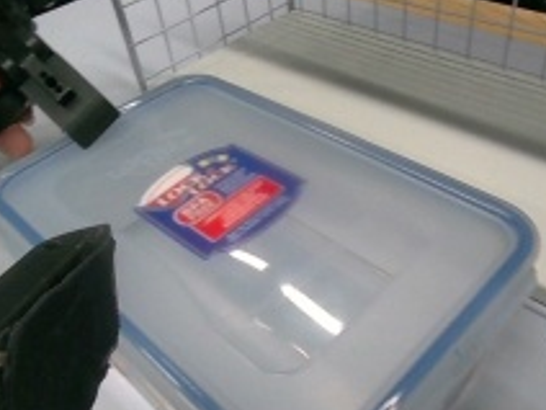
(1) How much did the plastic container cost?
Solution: I can't tell its price from the photo.
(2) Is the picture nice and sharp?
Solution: No, it looks rather soft and blurry, so the small print is hard to read.
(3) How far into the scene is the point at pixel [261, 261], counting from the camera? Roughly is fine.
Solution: 0.18 m
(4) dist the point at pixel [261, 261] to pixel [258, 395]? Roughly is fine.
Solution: 0.05 m
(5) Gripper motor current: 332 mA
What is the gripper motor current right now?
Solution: The gripper motor current is 332 mA.
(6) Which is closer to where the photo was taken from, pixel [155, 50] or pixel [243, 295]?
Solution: pixel [243, 295]
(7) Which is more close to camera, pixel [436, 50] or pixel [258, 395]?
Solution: pixel [258, 395]
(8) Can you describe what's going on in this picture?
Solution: A clear, rectangular plastic container with a blue rim and a red-and-blue sticker on top fills most of the view. Dark gripper jaws reach in from the left, with a bit of someone's finger showing near the upper one. Behind the container there is a wire mesh structure and a pale surface.
